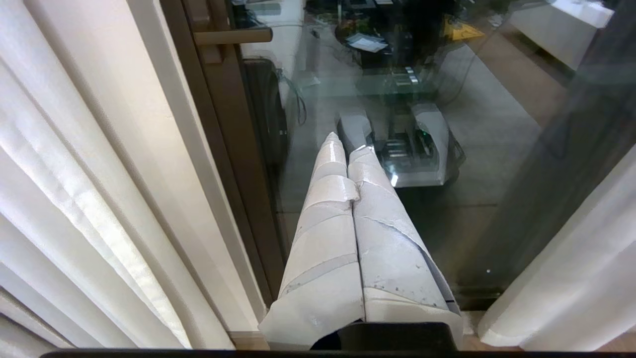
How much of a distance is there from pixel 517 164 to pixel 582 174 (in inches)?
6.62

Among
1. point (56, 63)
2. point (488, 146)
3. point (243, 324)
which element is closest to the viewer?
point (56, 63)

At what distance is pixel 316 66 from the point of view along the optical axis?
0.601 m

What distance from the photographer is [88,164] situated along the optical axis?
19.11 inches

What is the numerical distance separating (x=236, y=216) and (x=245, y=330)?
512 mm

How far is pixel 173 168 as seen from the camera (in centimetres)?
60.5

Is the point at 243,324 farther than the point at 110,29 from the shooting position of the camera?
Yes

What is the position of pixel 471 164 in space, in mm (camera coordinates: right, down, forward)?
(361, -55, 763)

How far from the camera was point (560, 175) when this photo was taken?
0.777m

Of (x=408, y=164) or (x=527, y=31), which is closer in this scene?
(x=527, y=31)

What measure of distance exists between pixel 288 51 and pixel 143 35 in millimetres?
238

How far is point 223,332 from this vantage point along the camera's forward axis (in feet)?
3.303

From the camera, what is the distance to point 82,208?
1.621 feet

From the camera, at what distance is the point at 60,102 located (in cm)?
43.0

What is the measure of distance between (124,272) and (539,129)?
2.936 feet

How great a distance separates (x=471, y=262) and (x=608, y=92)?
62.4cm

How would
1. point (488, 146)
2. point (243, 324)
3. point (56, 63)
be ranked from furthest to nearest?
point (243, 324) > point (488, 146) > point (56, 63)

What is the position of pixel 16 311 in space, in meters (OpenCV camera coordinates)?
(-0.620, 0.251, 0.647)

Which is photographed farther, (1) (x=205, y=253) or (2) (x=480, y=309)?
(2) (x=480, y=309)

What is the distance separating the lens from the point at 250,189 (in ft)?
2.527

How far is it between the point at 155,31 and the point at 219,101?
158mm

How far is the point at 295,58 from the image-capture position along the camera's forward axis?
590 mm

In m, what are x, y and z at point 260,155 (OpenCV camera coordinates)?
(-0.131, -0.070, 0.711)
